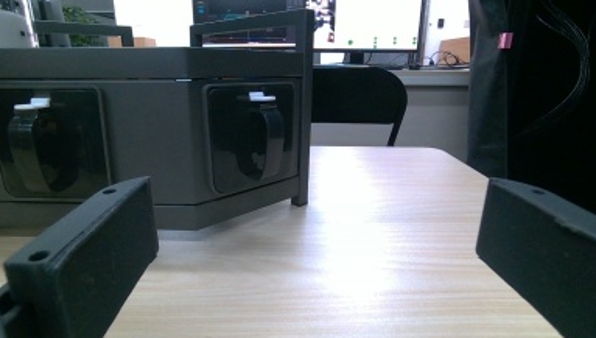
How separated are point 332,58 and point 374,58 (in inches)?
9.30

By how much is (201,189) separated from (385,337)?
117 mm

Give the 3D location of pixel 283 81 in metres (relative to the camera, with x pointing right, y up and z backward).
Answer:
(-0.009, 0.057, -0.219)

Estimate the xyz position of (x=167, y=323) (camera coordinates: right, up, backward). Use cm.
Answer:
(-5.4, -6.3, -13.6)

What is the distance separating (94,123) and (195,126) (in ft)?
0.176

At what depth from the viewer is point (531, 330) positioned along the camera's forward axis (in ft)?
0.462

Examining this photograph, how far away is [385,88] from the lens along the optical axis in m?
0.987

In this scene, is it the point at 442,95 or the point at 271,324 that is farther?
the point at 442,95

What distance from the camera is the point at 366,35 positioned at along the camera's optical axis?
178.0cm

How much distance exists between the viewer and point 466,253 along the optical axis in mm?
202

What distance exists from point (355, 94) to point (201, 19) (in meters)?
1.221

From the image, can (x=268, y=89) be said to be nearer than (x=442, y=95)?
Yes

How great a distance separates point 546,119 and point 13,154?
1446mm

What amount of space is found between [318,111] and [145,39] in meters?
3.615

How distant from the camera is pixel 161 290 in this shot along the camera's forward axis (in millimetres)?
158

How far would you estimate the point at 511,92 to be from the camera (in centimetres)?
125.0

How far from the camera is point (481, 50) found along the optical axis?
50.68 inches

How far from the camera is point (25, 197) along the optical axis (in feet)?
0.628

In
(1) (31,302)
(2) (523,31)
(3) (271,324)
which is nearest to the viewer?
(1) (31,302)

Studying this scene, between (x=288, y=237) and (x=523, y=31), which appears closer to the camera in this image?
(x=288, y=237)

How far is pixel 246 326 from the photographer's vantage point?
0.137m

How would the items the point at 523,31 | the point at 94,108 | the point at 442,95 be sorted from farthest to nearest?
the point at 442,95
the point at 523,31
the point at 94,108

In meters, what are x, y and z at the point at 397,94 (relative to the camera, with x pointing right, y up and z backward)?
(0.289, 0.218, -0.996)
